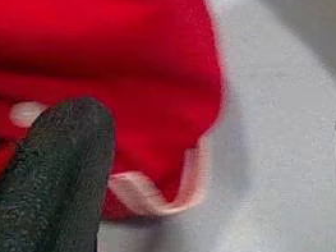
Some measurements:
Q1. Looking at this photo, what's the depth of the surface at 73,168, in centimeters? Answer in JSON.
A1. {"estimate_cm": 7.6}

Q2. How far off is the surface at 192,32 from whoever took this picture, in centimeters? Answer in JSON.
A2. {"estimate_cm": 20.6}

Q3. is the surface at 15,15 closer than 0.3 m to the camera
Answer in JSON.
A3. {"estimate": true}

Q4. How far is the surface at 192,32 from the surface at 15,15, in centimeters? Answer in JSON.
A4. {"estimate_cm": 6.8}

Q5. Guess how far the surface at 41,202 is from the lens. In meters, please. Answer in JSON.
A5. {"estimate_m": 0.068}

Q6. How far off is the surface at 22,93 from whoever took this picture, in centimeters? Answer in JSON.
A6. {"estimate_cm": 18.8}

